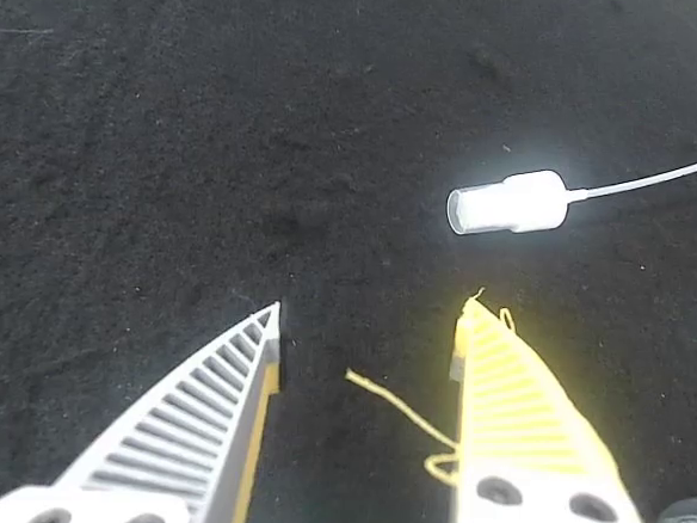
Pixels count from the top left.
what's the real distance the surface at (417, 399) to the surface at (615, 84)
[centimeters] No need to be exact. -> ~22 centimeters.
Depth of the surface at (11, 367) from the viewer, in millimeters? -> ~166 millimeters.
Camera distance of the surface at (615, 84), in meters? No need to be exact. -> ~0.30 meters.
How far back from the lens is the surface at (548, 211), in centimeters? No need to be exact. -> ~22 centimeters.
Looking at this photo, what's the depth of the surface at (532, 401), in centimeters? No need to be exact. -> ~10 centimeters.
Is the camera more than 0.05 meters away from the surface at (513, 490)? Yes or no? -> Yes.
